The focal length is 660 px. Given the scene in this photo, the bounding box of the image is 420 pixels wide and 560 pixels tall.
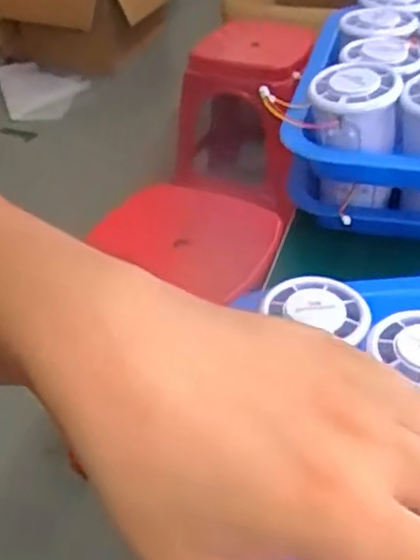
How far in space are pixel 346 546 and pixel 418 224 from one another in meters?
0.311

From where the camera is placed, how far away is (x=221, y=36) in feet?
5.809

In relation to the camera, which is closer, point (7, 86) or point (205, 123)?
point (205, 123)

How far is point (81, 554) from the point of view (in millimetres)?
1026

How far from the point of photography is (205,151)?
87.55 inches

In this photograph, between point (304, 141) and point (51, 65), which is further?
point (51, 65)

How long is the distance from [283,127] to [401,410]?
25.5cm

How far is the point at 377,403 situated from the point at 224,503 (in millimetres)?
58

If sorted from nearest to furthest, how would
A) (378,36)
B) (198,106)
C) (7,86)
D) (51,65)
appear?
(378,36) < (198,106) < (7,86) < (51,65)

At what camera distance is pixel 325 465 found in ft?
0.624

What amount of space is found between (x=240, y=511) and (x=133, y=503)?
33 millimetres

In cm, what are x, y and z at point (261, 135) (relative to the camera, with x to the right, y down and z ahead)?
(14.9, -41.4, 191.5)

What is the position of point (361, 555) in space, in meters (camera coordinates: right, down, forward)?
(0.042, 0.076, 0.184)

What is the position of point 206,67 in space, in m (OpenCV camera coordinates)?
(-0.008, -0.514, 1.610)

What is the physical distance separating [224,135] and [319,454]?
6.207 ft

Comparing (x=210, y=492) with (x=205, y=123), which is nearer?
(x=210, y=492)

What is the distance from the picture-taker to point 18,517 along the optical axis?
102.7cm

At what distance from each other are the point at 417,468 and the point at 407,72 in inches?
12.24

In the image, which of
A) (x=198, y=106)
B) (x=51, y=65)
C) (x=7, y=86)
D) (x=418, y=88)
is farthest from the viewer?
(x=51, y=65)

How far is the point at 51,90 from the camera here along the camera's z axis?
245.8cm

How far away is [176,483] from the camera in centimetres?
19.2

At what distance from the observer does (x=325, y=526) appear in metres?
0.184

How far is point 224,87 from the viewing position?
5.341ft
